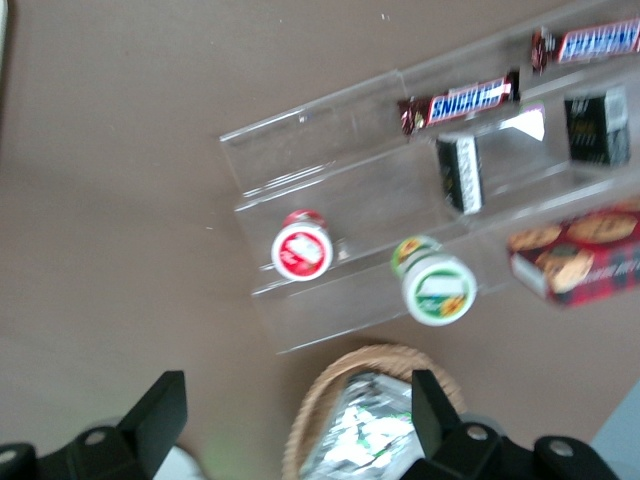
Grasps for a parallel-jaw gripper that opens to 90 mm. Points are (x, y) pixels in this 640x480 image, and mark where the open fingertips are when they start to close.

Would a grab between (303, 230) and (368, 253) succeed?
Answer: No

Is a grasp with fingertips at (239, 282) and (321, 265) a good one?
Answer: No

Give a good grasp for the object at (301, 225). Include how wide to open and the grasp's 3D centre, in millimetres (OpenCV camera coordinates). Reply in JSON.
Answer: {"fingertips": [[265, 240], [341, 248]], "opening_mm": 78, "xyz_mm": [-21, 4, 392]}

